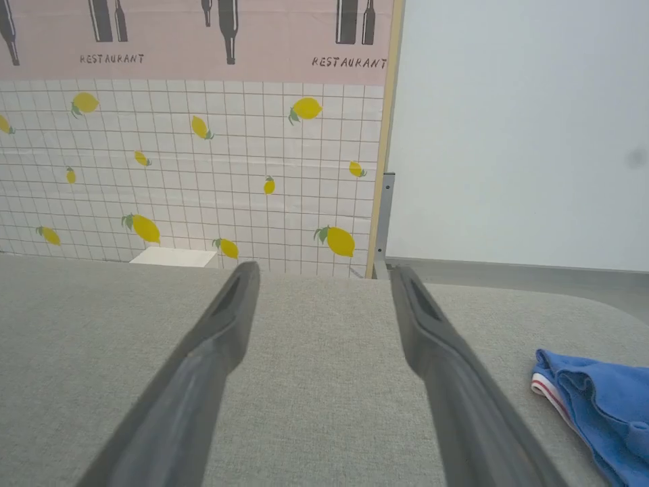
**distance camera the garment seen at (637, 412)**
Depth: 0.217 m.

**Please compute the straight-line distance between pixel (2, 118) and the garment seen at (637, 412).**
They're about 1.281 m apart.

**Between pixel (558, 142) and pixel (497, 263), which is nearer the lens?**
I'd say pixel (558, 142).

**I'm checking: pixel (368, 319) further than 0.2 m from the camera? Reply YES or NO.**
YES

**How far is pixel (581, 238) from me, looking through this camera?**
About 0.989 m.

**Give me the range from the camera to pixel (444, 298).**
The depth is 0.407 m.

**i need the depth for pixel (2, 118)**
I'd estimate 0.803 m.

